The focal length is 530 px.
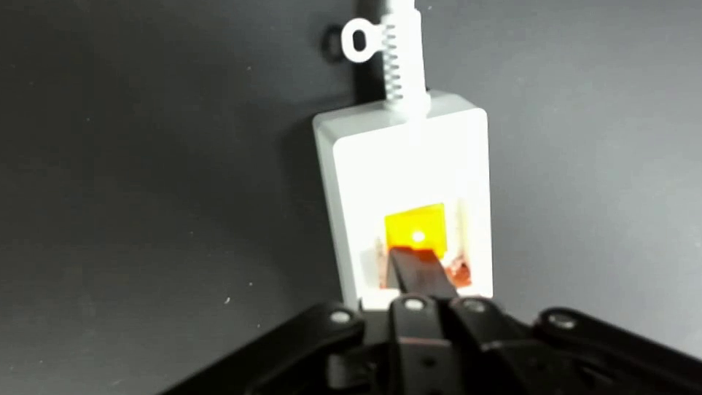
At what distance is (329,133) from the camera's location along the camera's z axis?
6.66 inches

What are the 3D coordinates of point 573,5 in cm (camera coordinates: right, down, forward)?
(8.0, -6.9, 20.3)

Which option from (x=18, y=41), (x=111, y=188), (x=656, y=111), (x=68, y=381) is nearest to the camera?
(x=18, y=41)

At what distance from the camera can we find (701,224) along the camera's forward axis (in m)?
0.254

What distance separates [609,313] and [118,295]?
22.1cm

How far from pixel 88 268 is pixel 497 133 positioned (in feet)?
0.537

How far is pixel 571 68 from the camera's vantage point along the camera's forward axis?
0.211 m

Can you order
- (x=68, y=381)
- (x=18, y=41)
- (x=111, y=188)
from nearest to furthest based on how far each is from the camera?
(x=18, y=41) → (x=111, y=188) → (x=68, y=381)

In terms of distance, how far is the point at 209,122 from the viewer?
184 millimetres

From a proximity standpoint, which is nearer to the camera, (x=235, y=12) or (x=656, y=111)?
(x=235, y=12)

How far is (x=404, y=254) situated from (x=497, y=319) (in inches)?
1.66

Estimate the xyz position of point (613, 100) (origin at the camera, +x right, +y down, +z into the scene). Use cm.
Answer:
(10.3, -3.8, 22.1)

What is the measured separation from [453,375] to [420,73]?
10.9 cm

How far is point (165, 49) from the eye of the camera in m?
0.173

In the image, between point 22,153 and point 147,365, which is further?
point 147,365

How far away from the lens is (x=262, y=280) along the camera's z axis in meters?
0.211

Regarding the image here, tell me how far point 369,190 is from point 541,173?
0.093m

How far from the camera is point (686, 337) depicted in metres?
0.278

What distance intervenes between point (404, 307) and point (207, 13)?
0.372ft

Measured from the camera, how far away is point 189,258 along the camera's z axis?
200 mm

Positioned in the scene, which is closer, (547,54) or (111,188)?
(111,188)

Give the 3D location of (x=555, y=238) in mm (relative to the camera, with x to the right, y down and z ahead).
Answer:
(89, 18, 238)

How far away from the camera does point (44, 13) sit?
0.528ft
